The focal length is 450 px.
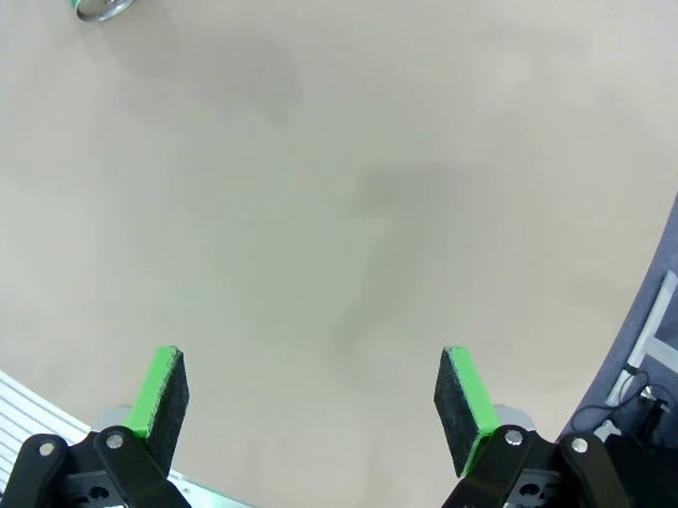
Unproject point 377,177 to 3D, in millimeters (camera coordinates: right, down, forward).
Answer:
(28, -55, 321)

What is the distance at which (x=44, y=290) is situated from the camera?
33.0 centimetres

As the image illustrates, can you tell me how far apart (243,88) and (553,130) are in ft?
0.782

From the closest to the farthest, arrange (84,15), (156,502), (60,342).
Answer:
1. (156,502)
2. (84,15)
3. (60,342)

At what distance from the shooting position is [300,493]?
36.9cm

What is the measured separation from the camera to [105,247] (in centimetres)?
32.5

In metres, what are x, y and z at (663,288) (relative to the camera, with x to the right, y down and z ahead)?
(1.060, 0.114, 1.207)

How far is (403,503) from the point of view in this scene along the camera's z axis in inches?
14.77

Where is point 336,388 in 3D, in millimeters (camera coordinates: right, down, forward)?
(-1, 107, 350)

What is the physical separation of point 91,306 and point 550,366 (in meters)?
0.391

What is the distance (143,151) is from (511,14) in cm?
30.4

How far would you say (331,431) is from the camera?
1.173 ft

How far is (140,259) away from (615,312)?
40.2 cm

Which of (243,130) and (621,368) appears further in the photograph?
(621,368)

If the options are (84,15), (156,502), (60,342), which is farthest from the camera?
(60,342)

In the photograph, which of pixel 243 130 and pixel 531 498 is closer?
pixel 531 498

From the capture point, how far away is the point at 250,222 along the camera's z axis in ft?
1.064

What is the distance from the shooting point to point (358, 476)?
1.204 feet

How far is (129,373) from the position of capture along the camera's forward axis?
1.129 feet

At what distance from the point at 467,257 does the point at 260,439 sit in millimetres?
226

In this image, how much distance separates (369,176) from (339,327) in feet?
0.378

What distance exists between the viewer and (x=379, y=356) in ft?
1.134
